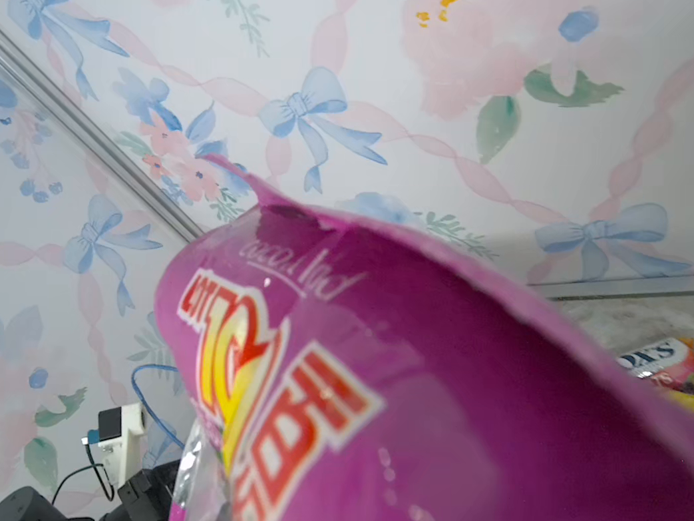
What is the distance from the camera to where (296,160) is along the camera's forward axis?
68.5 cm

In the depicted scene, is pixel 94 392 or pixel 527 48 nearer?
pixel 527 48

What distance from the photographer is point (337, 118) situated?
605 millimetres

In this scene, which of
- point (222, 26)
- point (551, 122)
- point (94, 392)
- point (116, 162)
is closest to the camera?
point (551, 122)

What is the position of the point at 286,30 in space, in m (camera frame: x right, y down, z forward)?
(-0.074, -0.250, 0.537)

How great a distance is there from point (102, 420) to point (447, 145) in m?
0.498

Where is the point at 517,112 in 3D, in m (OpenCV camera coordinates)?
(0.185, -0.151, 0.521)

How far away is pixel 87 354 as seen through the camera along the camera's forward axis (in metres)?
0.735

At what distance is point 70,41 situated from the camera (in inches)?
25.74

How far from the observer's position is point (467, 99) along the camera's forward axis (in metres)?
0.529

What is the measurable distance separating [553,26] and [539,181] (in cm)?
17.7

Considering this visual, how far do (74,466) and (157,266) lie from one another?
35.9 centimetres

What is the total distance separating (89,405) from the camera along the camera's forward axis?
28.60 inches

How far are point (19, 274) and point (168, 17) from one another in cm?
43.3

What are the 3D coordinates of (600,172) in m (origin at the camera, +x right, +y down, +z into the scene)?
(0.286, -0.091, 0.542)

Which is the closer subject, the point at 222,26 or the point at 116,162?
the point at 222,26

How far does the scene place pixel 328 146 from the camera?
64.4 cm

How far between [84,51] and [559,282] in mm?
778

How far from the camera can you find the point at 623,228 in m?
0.585

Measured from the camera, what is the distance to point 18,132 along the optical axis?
0.695 metres

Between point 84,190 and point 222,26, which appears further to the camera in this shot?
point 84,190

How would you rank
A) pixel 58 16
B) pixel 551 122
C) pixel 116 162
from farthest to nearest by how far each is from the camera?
pixel 116 162 → pixel 58 16 → pixel 551 122

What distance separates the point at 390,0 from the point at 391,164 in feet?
0.659
